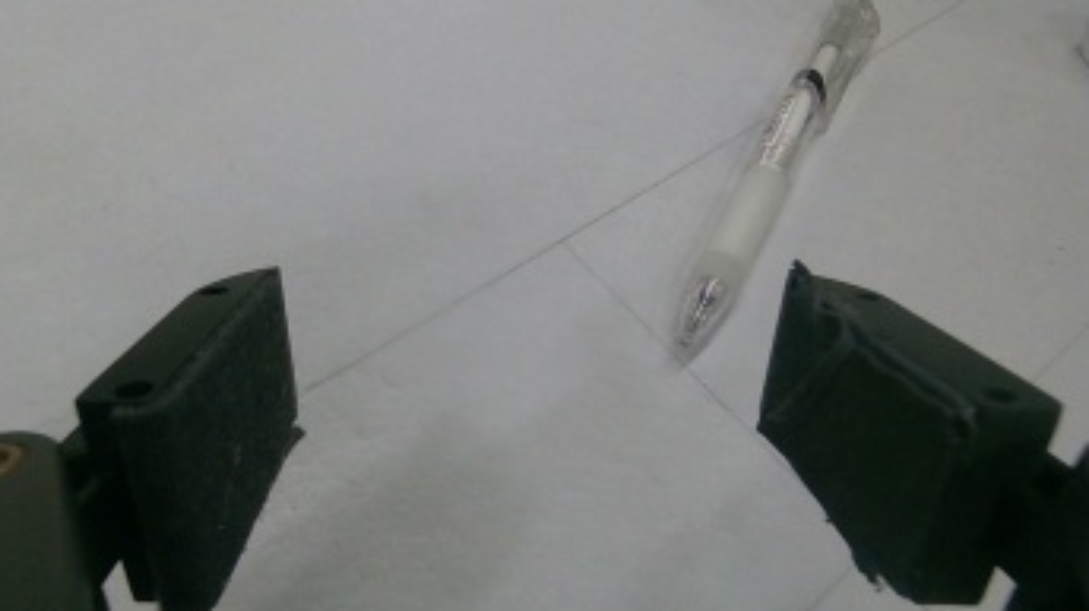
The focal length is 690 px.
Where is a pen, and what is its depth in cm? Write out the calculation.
Position in the image: (767, 191)
Opposite edges: (745, 165), (790, 189)
Size in pixels = √((790 - 745)² + (189 - 165)²) = 51 px
True size ≈ 1.3 cm
Depth = focal length · true size / size in pixels = 690 · 1.3 / 51 = 17.6 cm
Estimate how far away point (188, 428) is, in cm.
7.5
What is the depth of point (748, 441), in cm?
14.3
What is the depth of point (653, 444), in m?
0.14
